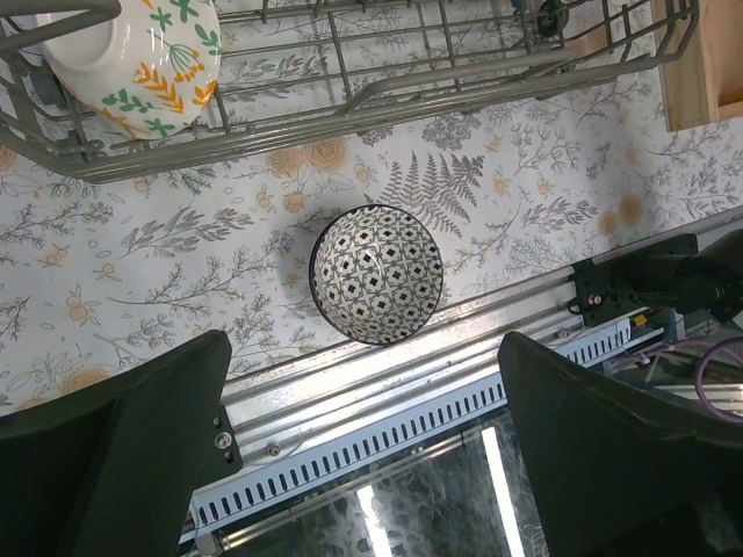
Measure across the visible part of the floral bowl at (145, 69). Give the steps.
True size ≈ 9.7 cm
Edges: (83, 102), (218, 27)
Size in the image = √((218 − 83)² + (102 − 27)²) = 154 px
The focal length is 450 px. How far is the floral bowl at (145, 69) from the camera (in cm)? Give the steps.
Depth = focal length × true size / size in the image = 450 × 9.7 / 154 = 28.3 cm
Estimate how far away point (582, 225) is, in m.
0.530
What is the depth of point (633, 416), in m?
0.081
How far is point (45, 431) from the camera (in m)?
0.071
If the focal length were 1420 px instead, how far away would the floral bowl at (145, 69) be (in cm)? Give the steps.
Depth = focal length × true size / size in the image = 1420 × 9.7 / 154 = 89.4 cm
